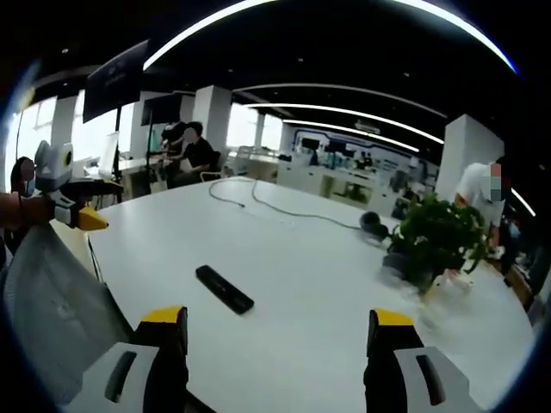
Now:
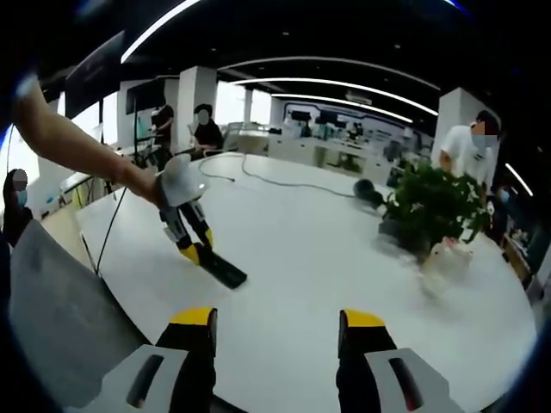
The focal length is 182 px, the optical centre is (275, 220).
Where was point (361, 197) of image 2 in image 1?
[367, 230]
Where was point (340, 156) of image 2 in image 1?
[347, 185]
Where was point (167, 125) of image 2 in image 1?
[179, 141]
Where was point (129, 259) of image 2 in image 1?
[135, 272]
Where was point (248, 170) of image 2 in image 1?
[258, 197]
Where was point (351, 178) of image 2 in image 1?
[357, 209]
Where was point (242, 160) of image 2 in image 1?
[252, 186]
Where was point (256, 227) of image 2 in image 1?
[264, 255]
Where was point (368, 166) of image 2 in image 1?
[375, 197]
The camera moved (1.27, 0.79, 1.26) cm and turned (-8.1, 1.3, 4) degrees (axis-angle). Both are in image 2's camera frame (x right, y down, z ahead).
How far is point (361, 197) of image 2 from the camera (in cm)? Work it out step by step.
In image 1: (367, 230)
Lens distortion: too large to triangulate
Depth by eye ≈ 63.4 cm
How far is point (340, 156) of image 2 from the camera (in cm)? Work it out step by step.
In image 1: (347, 185)
Lens distortion: too large to triangulate
Depth by eye ≈ 269.4 cm
